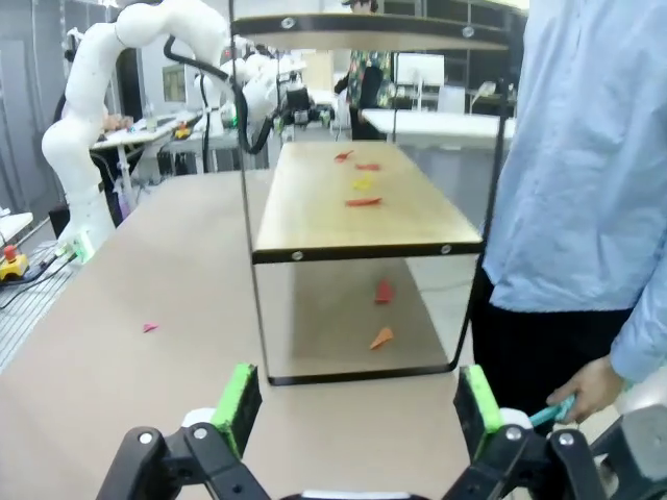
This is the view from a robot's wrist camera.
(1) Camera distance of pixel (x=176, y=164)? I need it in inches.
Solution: Its depth is about 91.9 in.
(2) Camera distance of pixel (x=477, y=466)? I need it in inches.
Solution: Its depth is about 3.1 in.
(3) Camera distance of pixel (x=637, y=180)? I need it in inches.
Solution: Its depth is about 12.2 in.
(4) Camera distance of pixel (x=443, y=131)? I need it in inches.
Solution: Its depth is about 67.0 in.
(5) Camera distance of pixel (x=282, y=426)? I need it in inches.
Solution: Its depth is about 13.3 in.
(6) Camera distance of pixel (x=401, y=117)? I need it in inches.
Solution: Its depth is about 82.6 in.
